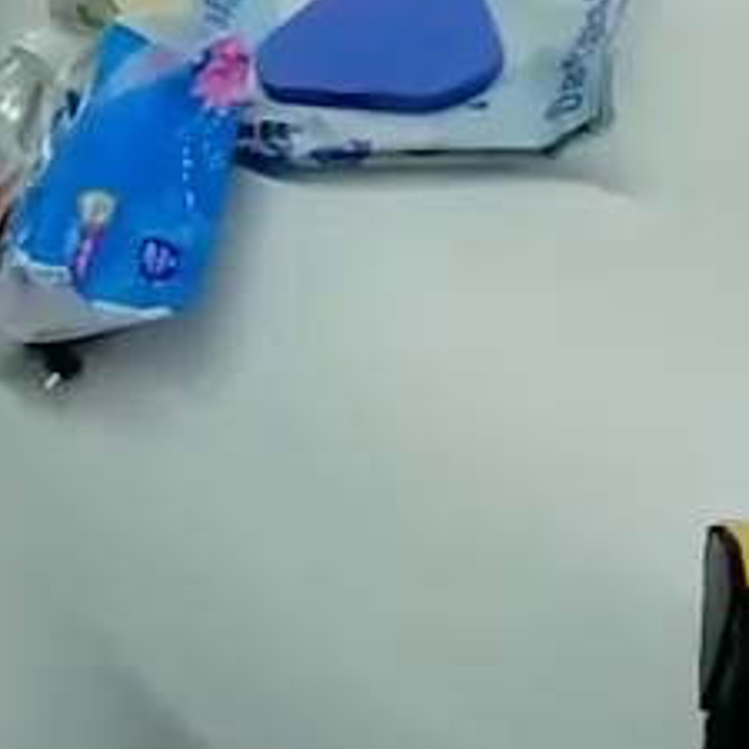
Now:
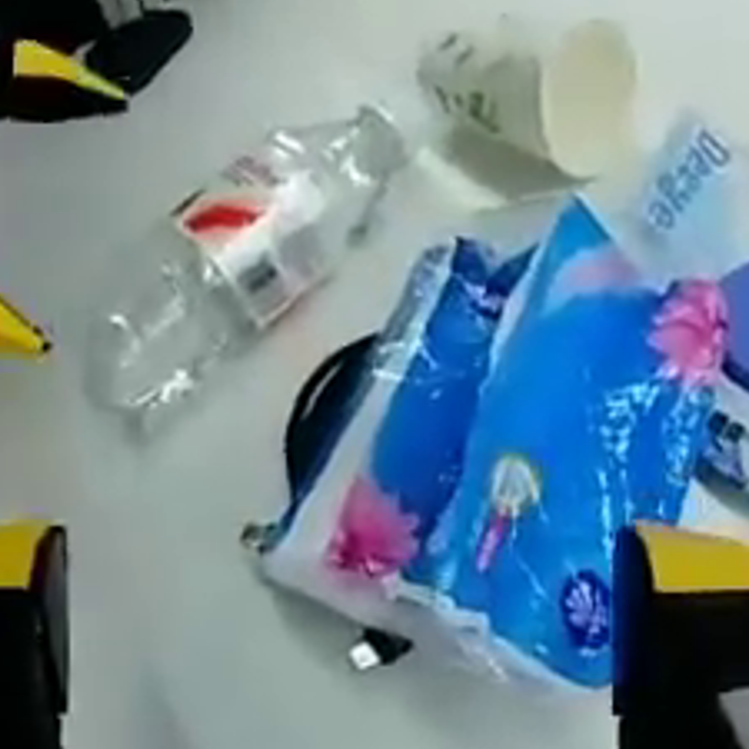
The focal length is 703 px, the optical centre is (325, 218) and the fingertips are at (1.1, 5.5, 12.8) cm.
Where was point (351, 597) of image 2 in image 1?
[11, 321]
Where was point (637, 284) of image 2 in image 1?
[178, 62]
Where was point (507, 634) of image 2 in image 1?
[103, 296]
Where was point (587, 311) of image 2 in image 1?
[145, 92]
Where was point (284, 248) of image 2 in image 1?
out of view
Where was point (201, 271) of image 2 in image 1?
out of view
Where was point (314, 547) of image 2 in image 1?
out of view
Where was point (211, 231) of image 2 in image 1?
out of view
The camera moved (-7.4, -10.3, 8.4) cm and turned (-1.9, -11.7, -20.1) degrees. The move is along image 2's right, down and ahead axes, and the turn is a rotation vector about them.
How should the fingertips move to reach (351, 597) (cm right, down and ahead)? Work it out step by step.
In image 1: (11, 321)
Lens distortion: too large to triangulate
Depth by eye ~ 16.6 cm
Right of the camera ~ 0.7 cm
Down from the camera ~ 10.0 cm
Offset = (right, down, depth) - fingertips = (0.7, 10.0, 16.6) - (1.1, 5.5, 12.8) = (-0.4, 4.5, 3.8) cm
Between the fingers? no
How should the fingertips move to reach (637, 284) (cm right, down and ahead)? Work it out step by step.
In image 1: (178, 62)
Lens distortion: significant, but it mostly cancels in the depth
Without the rotation = (178, 62) rotated by (1.9, 11.7, 20.1) degrees = (386, 24)
Parallax in y = 24 - 284 = -260 px
Pixels from centre = 24 - 218 = -194 px
Depth = (focal length * move down - pixels from centre * move ahead) / parallax = (703 * (-10.3) - (-194) * 8.4) / (-260) = (-7240.9 - (-1629.6)) / (-260) = -5611.3 / (-260) = 21.6 cm
Right of the camera ~ 10.3 cm
Down from the camera ~ 2.2 cm
Offset = (right, down, depth) - fingertips = (10.3, 2.2, 21.6) - (1.1, 5.5, 12.8) = (9.2, -3.3, 8.8) cm
Between the fingers? no
